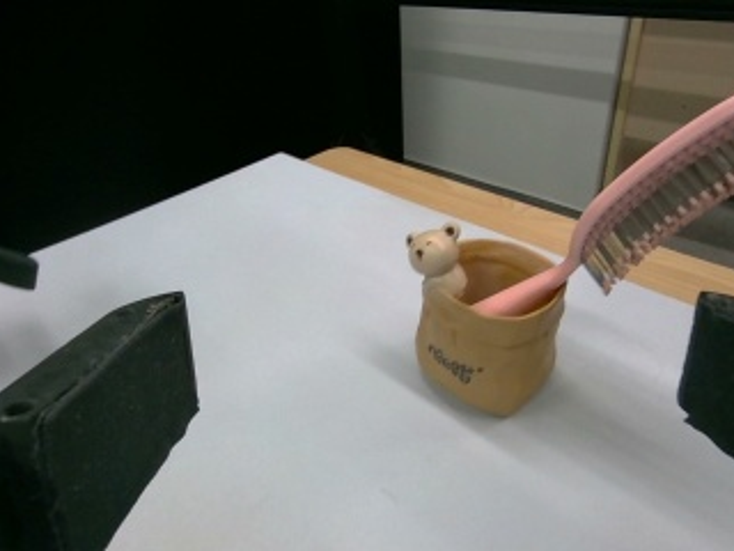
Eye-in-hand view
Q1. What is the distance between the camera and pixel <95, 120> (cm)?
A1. ~107.6 cm.

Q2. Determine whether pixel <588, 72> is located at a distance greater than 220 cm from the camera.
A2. No.

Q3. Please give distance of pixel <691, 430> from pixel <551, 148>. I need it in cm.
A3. ~134.0 cm.

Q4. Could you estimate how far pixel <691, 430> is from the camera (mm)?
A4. ~265 mm.

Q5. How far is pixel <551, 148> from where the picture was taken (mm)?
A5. ~1464 mm.

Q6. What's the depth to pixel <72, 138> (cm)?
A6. ~104.8 cm.

